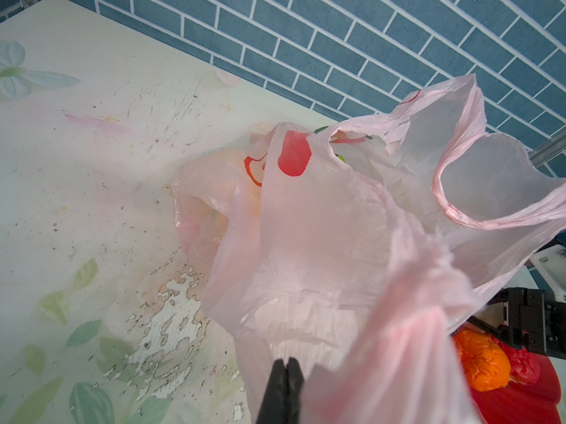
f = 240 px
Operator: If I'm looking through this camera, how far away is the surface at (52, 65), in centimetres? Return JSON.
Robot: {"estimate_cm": 36.9}
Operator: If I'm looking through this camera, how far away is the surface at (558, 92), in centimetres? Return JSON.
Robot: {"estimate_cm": 60.0}
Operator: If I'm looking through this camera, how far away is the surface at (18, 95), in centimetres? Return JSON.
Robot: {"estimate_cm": 31.8}
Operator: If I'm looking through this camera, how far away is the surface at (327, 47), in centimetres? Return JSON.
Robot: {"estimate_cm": 53.9}
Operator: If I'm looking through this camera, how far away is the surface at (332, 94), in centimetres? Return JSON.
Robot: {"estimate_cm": 61.2}
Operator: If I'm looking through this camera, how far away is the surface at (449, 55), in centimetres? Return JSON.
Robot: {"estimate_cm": 54.4}
